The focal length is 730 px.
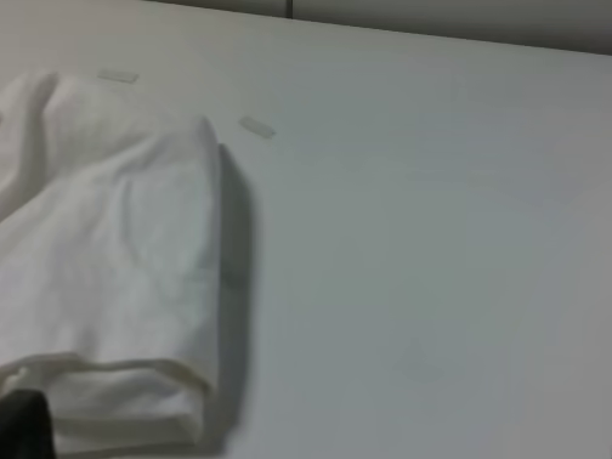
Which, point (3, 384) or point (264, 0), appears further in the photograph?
point (264, 0)

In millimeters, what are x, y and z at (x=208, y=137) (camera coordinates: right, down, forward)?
(-61, -57, 462)

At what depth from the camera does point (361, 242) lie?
0.468 meters

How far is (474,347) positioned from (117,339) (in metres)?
0.196

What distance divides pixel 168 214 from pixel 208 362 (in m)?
0.092

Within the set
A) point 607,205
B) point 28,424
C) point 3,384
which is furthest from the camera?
point 607,205

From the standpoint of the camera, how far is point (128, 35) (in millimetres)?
634

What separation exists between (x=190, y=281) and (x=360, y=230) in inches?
5.48

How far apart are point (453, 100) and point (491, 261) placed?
0.175 meters

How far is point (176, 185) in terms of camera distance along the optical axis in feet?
1.393

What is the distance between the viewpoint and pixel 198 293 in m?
0.375

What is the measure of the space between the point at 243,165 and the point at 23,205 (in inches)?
6.20

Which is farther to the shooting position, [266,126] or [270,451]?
[266,126]

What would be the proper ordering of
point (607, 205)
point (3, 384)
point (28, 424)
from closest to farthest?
point (28, 424) → point (3, 384) → point (607, 205)

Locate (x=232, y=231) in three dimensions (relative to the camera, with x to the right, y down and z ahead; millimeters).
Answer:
(-47, 1, 470)

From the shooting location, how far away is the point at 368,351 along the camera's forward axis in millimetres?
406

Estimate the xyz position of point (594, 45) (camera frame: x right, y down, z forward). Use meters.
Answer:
(0.258, -0.164, 0.666)

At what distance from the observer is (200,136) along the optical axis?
1.501 ft

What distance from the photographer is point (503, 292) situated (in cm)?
44.2

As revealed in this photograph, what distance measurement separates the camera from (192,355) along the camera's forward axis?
352mm

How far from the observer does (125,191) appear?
16.36 inches

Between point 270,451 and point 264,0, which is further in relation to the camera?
point 264,0

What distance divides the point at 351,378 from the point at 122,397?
0.398ft
